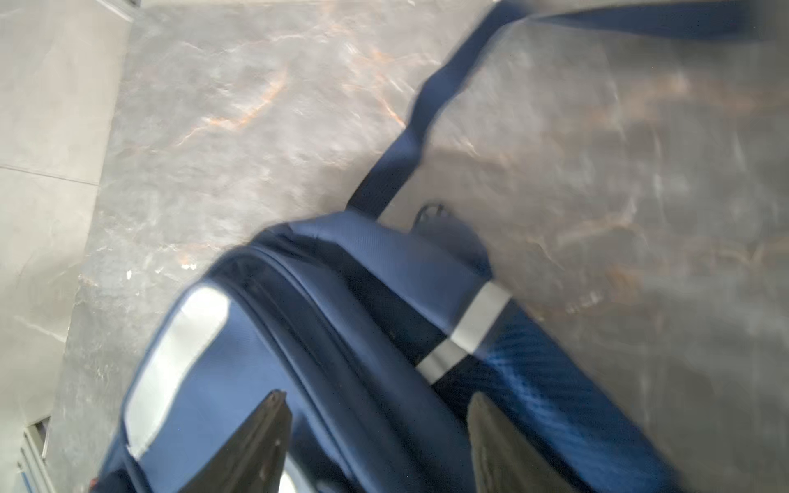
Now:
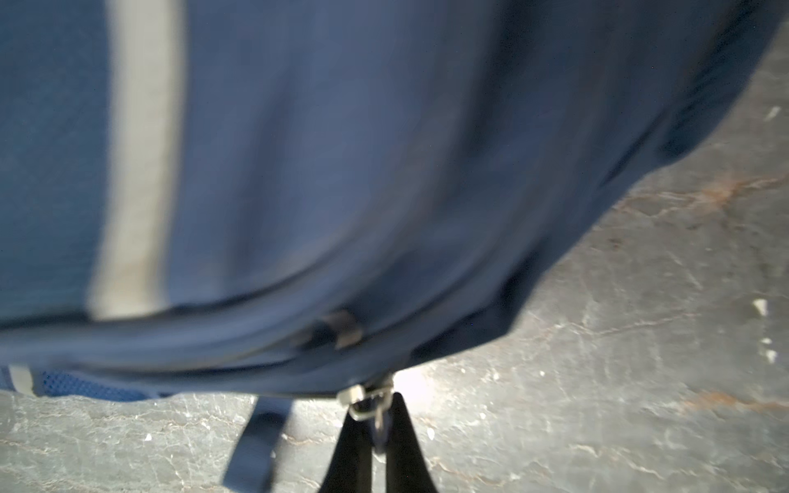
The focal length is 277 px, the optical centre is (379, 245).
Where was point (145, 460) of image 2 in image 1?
out of view
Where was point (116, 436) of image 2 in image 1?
out of view
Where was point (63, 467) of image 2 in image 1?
out of view
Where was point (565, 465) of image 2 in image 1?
out of view
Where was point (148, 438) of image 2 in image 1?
out of view
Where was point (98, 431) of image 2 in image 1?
out of view
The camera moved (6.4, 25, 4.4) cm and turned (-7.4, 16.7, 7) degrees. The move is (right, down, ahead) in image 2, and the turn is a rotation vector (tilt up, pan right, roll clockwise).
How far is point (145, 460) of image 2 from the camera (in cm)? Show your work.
Match in image 1: out of view, so can't triangulate
Estimated depth ≈ 20.9 cm
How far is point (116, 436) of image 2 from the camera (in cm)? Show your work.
Match in image 1: out of view, so can't triangulate
Estimated depth ≈ 21.1 cm
